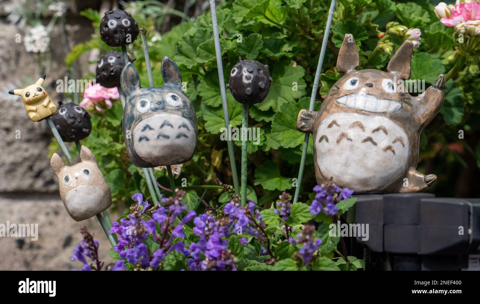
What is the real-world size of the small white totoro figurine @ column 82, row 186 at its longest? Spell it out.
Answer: eight centimetres
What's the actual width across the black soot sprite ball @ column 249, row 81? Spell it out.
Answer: four centimetres
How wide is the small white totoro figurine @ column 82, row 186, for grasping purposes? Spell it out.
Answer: five centimetres
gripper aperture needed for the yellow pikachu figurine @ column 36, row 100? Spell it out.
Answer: four centimetres
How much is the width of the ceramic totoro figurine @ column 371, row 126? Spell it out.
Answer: sixteen centimetres
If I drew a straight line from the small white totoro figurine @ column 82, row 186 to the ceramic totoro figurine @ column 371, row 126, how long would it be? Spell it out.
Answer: thirty centimetres
